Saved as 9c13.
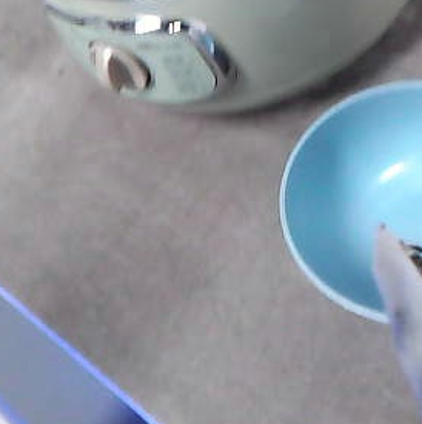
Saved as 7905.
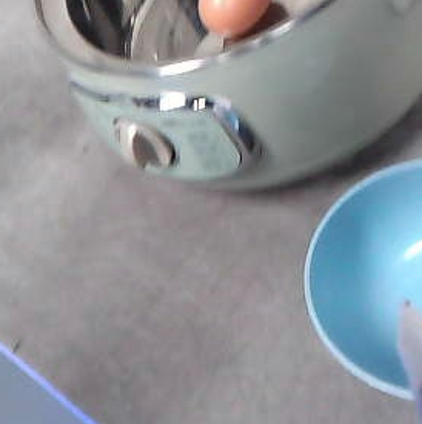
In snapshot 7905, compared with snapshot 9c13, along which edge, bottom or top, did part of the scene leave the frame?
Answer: bottom
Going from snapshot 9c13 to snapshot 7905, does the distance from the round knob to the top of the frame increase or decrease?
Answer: increase
